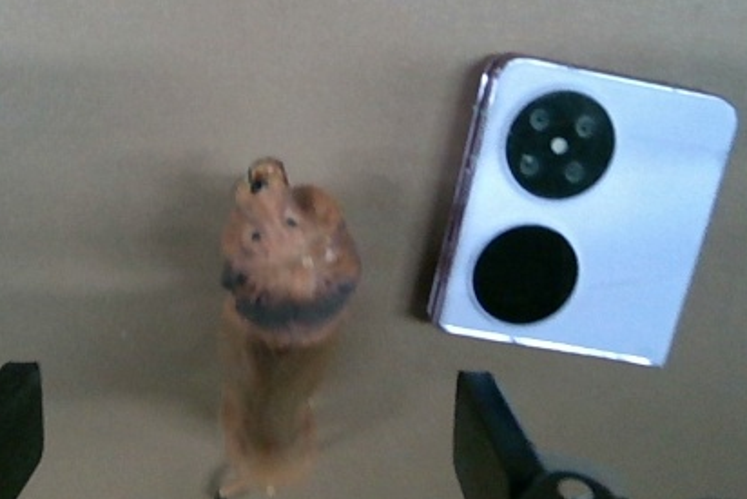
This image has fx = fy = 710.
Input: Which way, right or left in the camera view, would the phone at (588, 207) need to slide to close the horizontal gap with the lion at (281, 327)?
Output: left
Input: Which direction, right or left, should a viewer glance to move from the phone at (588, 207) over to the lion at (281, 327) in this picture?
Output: left
